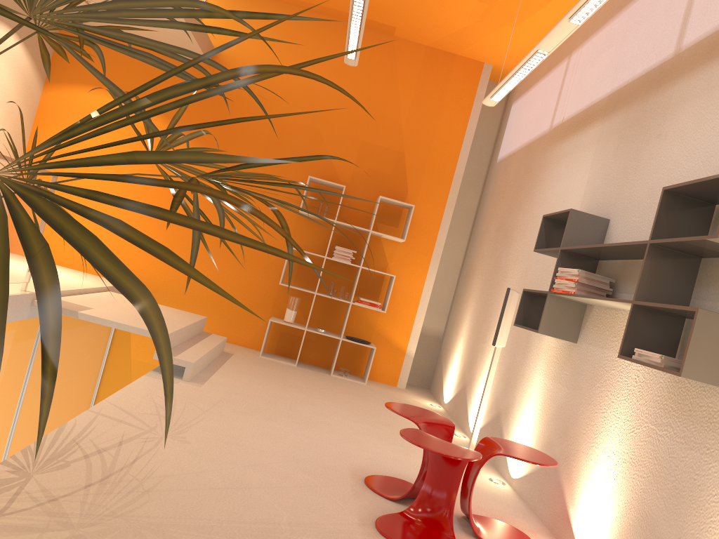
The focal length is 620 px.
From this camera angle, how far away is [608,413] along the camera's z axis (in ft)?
10.6

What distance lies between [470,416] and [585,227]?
2368mm

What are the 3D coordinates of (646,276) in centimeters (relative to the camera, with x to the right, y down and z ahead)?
(127, 3, 277)

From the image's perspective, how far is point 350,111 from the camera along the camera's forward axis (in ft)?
23.1

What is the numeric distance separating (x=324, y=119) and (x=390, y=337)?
258 centimetres

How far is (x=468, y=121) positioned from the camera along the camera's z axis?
23.4 ft

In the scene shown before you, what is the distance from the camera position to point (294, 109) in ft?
23.0

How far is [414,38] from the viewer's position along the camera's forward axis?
699 centimetres

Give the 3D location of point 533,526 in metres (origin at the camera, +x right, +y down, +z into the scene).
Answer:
(0.98, 1.45, 3.51)

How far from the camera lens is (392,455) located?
4.20 meters

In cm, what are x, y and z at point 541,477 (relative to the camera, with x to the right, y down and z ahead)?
(111, 127, 379)

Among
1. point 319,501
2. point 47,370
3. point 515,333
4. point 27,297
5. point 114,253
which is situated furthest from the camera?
point 114,253

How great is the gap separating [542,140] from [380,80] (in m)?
2.23

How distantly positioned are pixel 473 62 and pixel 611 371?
15.8 ft

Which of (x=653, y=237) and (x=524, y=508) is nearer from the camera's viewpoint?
(x=653, y=237)

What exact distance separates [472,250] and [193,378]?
3667mm

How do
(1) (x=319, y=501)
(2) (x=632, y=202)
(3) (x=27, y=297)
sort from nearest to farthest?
(1) (x=319, y=501) → (2) (x=632, y=202) → (3) (x=27, y=297)

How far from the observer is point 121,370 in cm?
691

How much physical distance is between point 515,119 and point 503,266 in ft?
6.46

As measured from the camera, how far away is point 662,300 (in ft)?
9.10

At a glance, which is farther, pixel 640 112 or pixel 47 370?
pixel 640 112

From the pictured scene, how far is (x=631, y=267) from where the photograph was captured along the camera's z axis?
3395 mm

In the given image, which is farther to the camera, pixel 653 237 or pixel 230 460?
pixel 230 460
